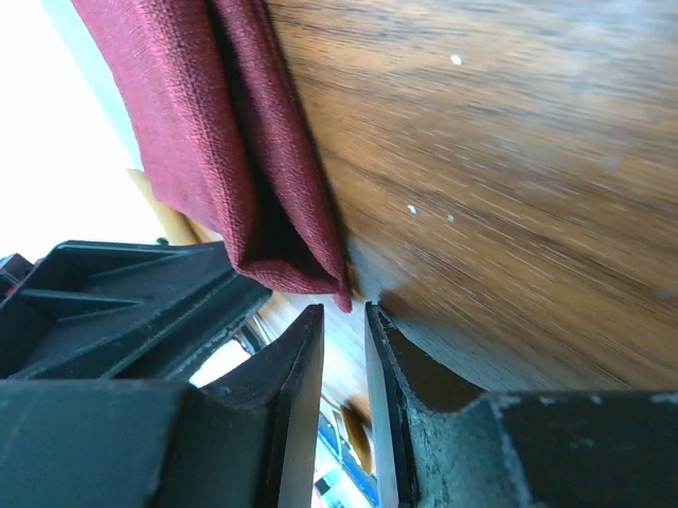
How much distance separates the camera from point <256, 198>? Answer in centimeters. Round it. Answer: 13
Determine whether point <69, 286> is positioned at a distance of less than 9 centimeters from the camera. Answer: No
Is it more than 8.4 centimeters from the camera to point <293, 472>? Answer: No
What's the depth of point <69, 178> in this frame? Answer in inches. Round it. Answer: 25
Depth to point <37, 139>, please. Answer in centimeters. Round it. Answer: 59
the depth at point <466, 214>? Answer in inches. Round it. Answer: 3
